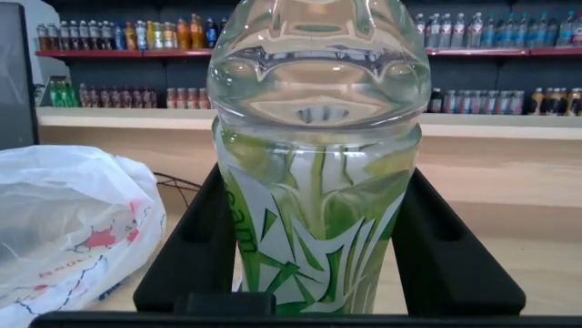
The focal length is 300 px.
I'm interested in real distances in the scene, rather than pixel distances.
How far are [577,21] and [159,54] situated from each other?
241.0 cm

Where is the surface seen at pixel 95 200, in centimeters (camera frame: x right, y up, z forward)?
(-32.1, -6.1, 49.1)

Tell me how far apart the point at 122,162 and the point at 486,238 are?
0.611 meters

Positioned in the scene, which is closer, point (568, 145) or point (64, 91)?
point (568, 145)

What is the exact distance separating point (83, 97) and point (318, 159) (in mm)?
2303

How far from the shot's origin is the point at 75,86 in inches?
78.00

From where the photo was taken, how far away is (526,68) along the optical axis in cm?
176.9

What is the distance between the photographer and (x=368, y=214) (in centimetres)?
8.5

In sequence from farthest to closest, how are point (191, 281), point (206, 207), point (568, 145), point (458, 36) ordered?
point (458, 36)
point (568, 145)
point (206, 207)
point (191, 281)

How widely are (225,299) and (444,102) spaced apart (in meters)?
1.999

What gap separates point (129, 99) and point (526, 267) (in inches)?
82.98

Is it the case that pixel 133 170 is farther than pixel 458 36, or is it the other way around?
pixel 458 36

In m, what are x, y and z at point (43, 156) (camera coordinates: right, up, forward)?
(-0.368, 0.012, 0.440)

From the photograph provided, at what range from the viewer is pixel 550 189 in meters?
0.563

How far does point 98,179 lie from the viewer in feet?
1.563

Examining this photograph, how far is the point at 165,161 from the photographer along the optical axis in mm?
669

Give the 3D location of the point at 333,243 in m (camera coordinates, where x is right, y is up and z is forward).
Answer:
(0.013, -0.023, 0.086)

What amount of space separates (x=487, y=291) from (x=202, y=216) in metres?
0.074

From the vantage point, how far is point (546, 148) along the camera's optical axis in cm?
53.6

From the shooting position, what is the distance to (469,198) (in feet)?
1.957

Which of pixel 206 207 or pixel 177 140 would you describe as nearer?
pixel 206 207

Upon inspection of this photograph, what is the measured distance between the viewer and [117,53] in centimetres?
174.9

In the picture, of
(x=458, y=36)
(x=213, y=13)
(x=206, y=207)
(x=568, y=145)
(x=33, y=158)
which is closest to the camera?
(x=206, y=207)
